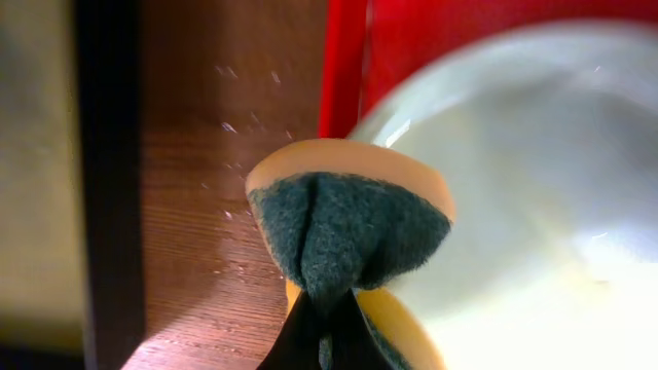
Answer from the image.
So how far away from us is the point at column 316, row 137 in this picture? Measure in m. 0.152
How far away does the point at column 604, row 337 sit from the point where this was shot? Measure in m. 0.138
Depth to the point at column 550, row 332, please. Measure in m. 0.139
